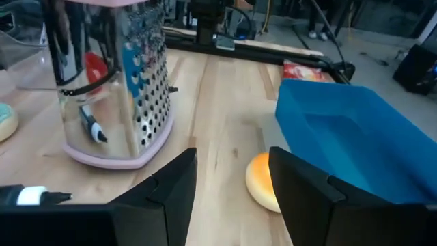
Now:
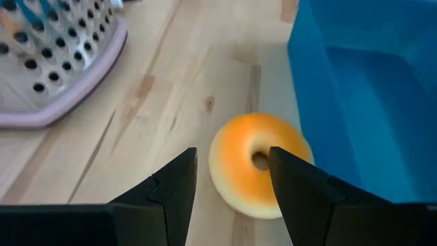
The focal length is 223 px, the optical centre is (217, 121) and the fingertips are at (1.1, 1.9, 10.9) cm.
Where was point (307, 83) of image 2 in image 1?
[295, 134]
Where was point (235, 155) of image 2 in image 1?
[262, 174]
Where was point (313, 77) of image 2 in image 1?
[299, 129]
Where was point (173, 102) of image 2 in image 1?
[212, 151]
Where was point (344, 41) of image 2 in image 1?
[311, 110]
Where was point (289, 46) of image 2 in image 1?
[277, 114]
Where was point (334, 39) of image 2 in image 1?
[307, 108]
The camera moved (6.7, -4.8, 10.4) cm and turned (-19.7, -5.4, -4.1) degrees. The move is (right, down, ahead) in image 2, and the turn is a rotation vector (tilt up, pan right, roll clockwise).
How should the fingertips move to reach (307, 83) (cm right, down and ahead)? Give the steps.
Same point in image 1: (295, 134)
Lens distortion: small
With the camera's turn undone = (295, 134) rotated by (19.7, 5.4, 4.1) degrees = (325, 61)
Shift in y = 61 − 83 = -22 px
Pixels from centre = 61 − 121 = -60 px
Depth = (focal length × move down − pixels from centre × move ahead) ÷ shift = (223 × (-4.8) − (-60) × 10.4) ÷ (-22) = (-1070.4 − (-624)) ÷ (-22) = -446.4 ÷ (-22) = 20.3 cm
Right of the camera = (x − centre x) × depth ÷ focal length = (307 − 217) × 20.3 ÷ 223 = 8.2 cm
Down from the camera = (y − centre y) × depth ÷ focal length = (83 − 121) × 20.3 ÷ 223 = -3.5 cm
From the fingertips = (right, down, depth) − fingertips = (8.2, -3.5, 20.3) − (1.1, 1.9, 10.9) = (7.1, -5.4, 9.4) cm
Would the fingertips close on that exact spot? no
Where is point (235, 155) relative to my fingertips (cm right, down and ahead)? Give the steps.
Same point in image 1: (262, 174)
Lens distortion: small
With the camera's turn undone = (262, 174) rotated by (19.7, 5.4, 4.1) degrees = (282, 100)
Shift in y = 100 − 155 = -55 px
Pixels from centre = 100 − 121 = -21 px
Depth = (focal length × move down − pixels from centre × move ahead) ÷ shift = (223 × (-4.8) − (-21) × 10.4) ÷ (-55) = (-1070.4 − (-218.4)) ÷ (-55) = -852 ÷ (-55) = 15.5 cm
Right of the camera = (x − centre x) × depth ÷ focal length = (235 − 217) × 15.5 ÷ 223 = 1.3 cm
Down from the camera = (y − centre y) × depth ÷ focal length = (155 − 121) × 15.5 ÷ 223 = 2.4 cm
From the fingertips = (right, down, depth) − fingertips = (1.3, 2.4, 15.5) − (1.1, 1.9, 10.9) = (0.2, 0.5, 4.6) cm
Would the fingertips close on that exact spot? no
